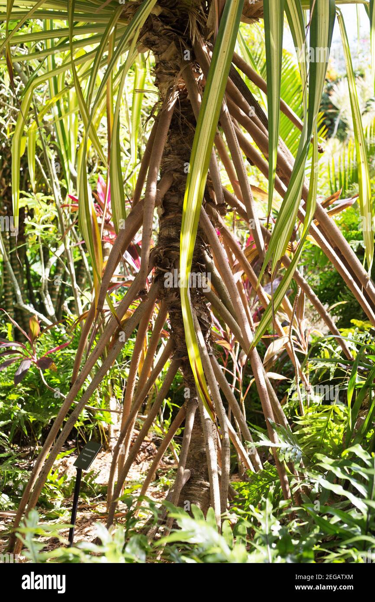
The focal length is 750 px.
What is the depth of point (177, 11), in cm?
242.9
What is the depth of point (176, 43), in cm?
242.5
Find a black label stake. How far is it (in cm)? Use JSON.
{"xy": [81, 466], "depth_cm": 250.4}
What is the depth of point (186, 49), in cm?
242.3
